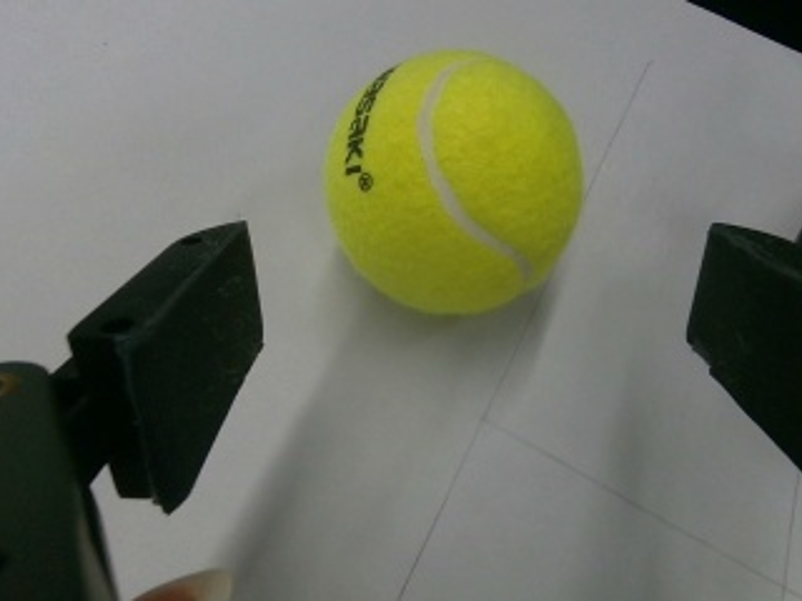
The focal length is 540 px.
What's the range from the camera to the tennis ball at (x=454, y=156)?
0.113 metres.
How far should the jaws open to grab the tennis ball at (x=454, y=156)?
0.060 metres.
